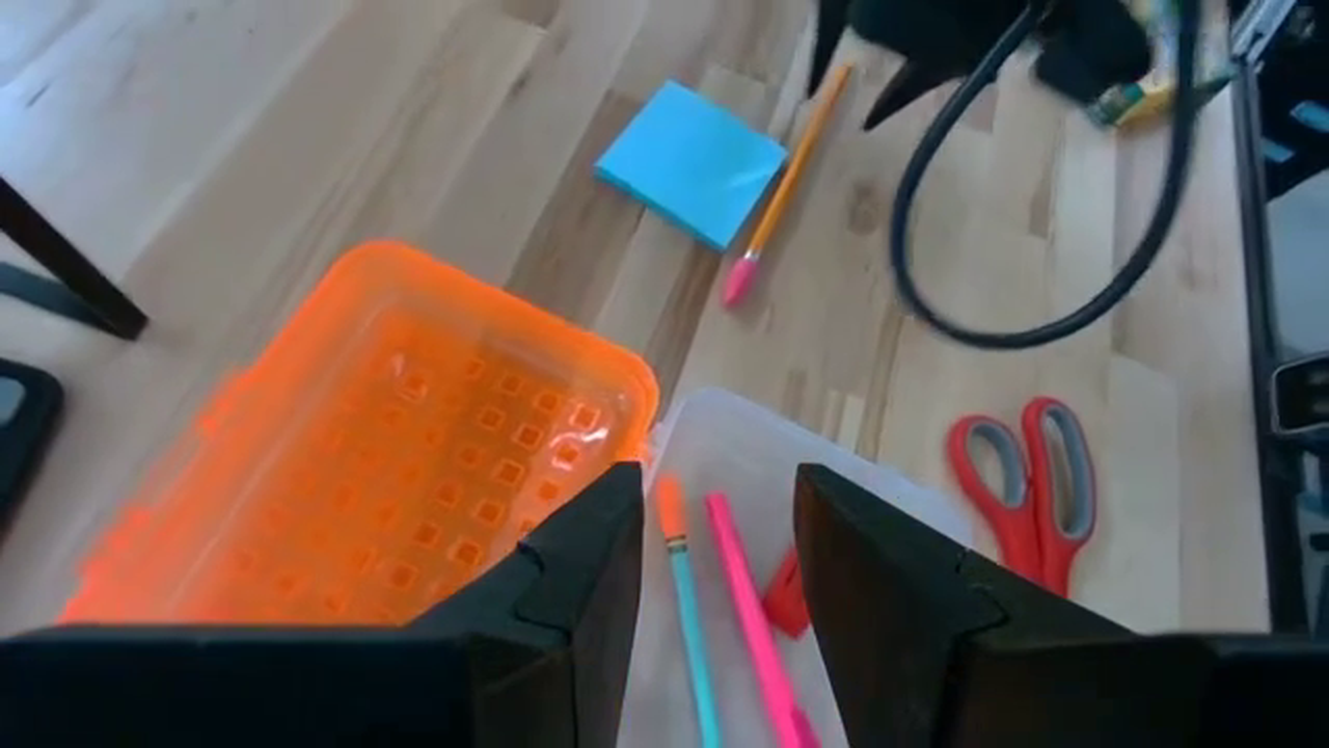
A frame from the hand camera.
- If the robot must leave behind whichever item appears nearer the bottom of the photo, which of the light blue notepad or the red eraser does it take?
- The light blue notepad
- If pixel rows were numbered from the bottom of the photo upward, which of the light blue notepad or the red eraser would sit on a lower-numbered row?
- The red eraser
